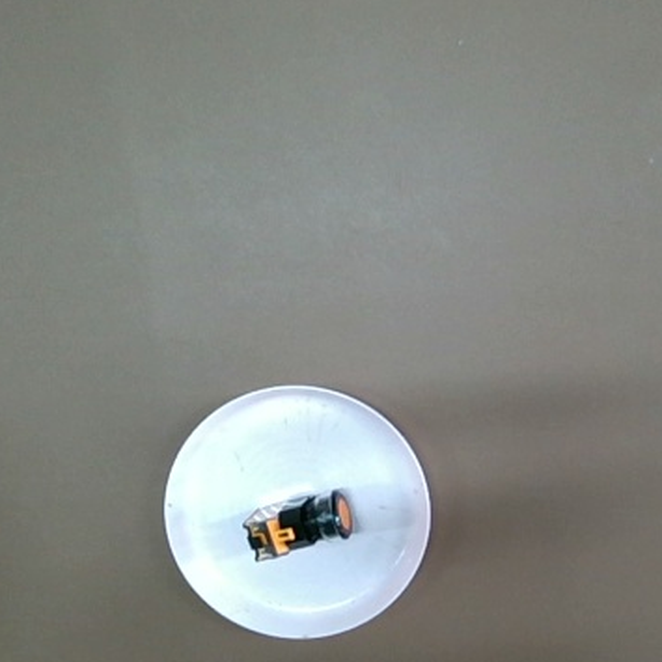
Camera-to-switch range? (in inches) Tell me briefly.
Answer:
Roughly 19in from the viewpoint.
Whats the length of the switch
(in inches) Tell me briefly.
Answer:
3in end to end.
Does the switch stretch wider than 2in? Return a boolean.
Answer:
False
